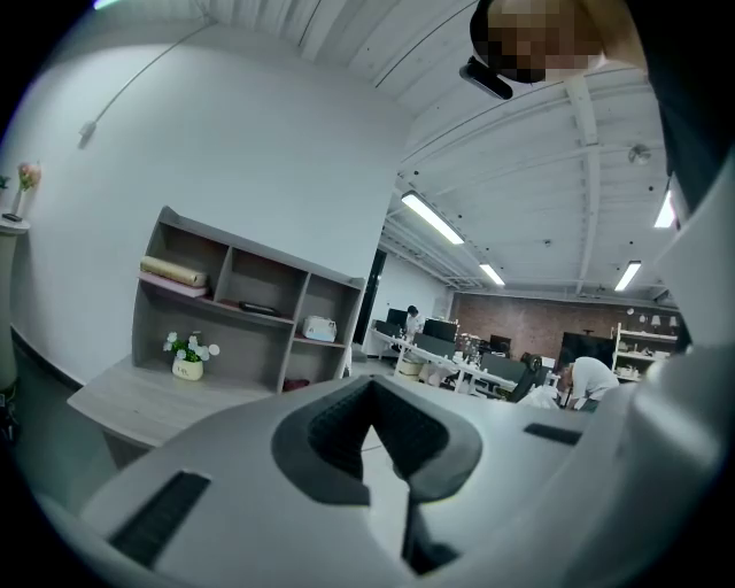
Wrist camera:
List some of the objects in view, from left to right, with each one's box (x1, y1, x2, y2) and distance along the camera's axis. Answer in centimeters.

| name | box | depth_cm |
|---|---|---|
| dark red object | [283, 379, 310, 393] | 67.0 |
| black computer monitor | [386, 309, 408, 328] | 351.3 |
| black computer monitor | [423, 319, 457, 342] | 242.8 |
| black computer monitor | [489, 335, 511, 353] | 350.4 |

